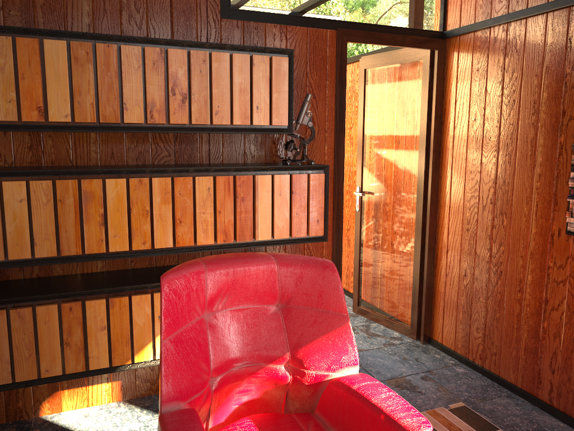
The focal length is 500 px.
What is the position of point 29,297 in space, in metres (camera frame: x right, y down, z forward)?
(-1.05, 0.34, 2.03)

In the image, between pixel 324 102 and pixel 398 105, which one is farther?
pixel 398 105

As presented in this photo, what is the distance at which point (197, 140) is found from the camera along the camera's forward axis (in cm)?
250

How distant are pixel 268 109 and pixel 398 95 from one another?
134 centimetres

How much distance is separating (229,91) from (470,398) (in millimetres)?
1971

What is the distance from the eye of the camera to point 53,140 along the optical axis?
7.39ft

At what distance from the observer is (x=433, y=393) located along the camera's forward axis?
264 cm

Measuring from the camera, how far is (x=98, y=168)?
2.08 meters

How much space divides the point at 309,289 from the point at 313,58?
155 centimetres

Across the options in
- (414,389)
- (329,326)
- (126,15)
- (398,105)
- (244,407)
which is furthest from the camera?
(398,105)

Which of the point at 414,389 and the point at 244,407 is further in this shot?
the point at 414,389

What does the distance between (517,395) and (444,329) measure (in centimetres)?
62

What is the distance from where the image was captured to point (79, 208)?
206 cm

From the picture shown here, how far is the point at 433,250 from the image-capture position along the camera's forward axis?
10.5ft

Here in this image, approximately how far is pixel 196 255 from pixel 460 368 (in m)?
1.68

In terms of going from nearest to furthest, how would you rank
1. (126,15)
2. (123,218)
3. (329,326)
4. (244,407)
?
(329,326) → (244,407) → (123,218) → (126,15)

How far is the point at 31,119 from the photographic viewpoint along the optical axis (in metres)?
1.93

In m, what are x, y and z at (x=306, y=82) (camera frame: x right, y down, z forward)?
(0.10, -0.72, 2.69)

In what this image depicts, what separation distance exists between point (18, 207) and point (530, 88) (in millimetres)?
2395

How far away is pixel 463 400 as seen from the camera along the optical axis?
257 centimetres

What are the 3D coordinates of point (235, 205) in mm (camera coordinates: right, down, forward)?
(-243, -49, 2329)

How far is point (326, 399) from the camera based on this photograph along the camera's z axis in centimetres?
151

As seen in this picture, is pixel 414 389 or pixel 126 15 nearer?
pixel 126 15
